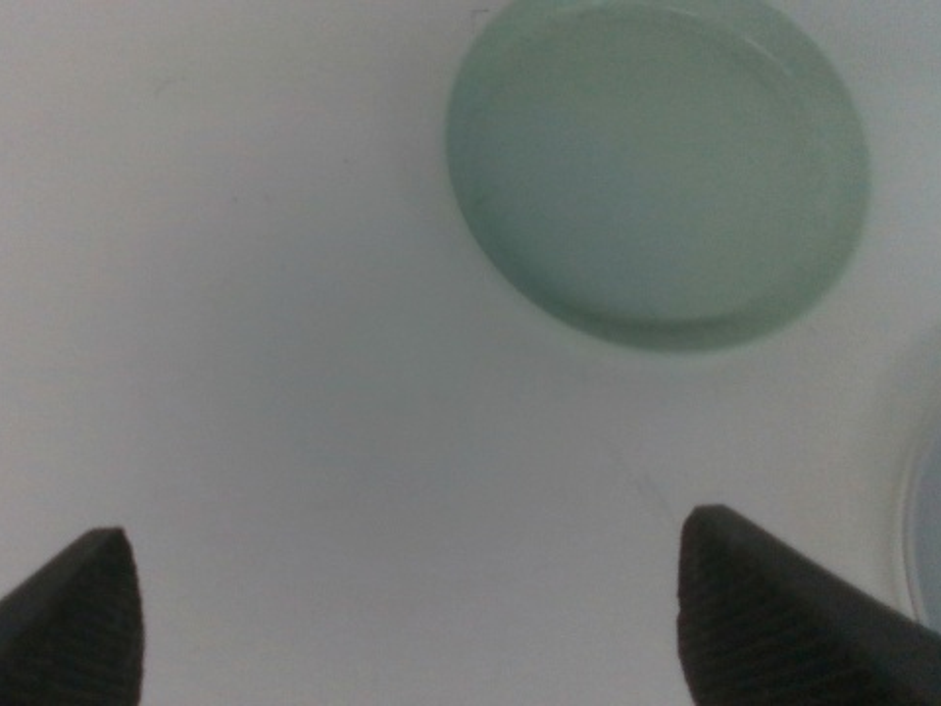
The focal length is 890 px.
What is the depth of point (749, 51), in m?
0.420
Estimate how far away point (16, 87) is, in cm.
40.6
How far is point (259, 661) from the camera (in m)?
0.338
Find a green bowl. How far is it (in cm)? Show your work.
Position in the image: (657, 167)
Endpoints: (451, 175), (867, 175)
Size in the image = 867 - 451 = 416 px
True size ~ 18.9 cm
Distance = focal length * true size / size in the image = 890 * 18.9 / 416 = 40.4 cm
